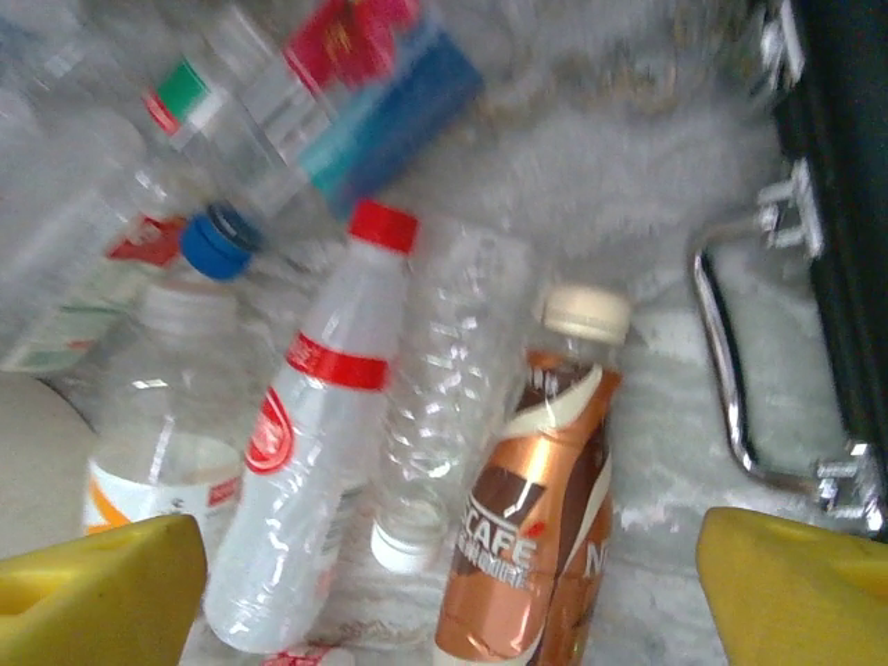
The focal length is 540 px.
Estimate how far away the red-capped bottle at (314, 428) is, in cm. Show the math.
Actual size ≈ 5.4 cm
Edges: (260, 409), (376, 450)
Size in pixels = √((376 − 260)² + (450 − 409)²) = 123 px
Distance = focal length × actual size ÷ size in pixels = 540 × 5.4 ÷ 123 = 23.7 cm
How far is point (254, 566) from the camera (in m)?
0.232
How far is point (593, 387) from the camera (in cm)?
19.7
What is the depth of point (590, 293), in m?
0.199
